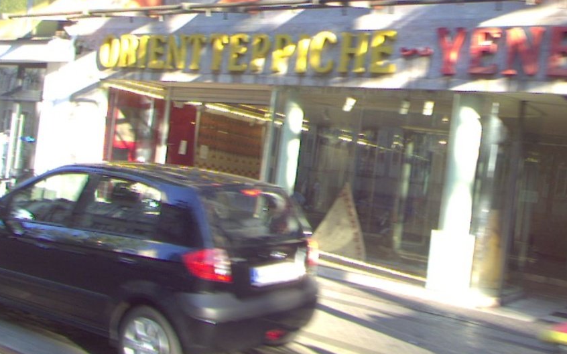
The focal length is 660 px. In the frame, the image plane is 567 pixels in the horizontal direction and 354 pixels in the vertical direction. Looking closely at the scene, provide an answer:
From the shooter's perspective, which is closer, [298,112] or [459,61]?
[459,61]

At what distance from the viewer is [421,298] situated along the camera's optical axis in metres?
8.70

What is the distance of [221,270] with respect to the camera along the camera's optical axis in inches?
183

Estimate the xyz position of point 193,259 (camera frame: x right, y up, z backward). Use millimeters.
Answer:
(-610, -545, -4641)

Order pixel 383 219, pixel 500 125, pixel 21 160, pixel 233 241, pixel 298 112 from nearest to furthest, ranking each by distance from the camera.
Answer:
pixel 233 241, pixel 298 112, pixel 500 125, pixel 21 160, pixel 383 219

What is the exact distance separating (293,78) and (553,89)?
13.3 ft

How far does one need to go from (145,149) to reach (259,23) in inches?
186

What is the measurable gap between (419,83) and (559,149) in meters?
5.81

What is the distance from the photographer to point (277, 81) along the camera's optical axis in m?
10.5

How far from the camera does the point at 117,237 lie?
5.06 m

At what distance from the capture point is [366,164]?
22.1 metres

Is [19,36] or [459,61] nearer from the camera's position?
[459,61]

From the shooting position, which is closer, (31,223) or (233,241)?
(233,241)

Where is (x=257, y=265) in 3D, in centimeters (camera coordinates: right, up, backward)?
(-19, -63, -491)

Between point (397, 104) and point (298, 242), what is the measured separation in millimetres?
5577

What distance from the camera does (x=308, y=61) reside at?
10159 millimetres

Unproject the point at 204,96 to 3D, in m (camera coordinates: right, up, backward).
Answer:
(-1.43, 1.43, -12.50)

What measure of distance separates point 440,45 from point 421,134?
6784 mm

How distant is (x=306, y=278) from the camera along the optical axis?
5335 millimetres

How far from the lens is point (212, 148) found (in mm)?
15985

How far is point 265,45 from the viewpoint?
419 inches

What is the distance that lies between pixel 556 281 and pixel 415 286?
4.34m

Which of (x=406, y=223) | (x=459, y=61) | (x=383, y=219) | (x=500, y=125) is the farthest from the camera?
(x=383, y=219)
